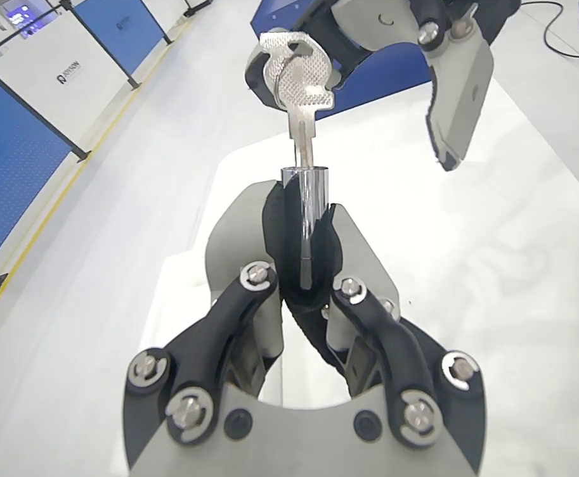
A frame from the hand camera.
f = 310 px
Looking through the camera, the key at (301,80) is about 11.6 centimeters away.
As the crow flies, the lock at (311,187) to the key at (301,80) is 4.3 centimeters.
Between the surface at (78,185) and the surface at (308,313), the distance is 336.5 centimeters.
The surface at (474,162) appears at a camera distance of 41.5 centimeters.
The lock at (311,187) is at a depth of 11.7 centimeters.
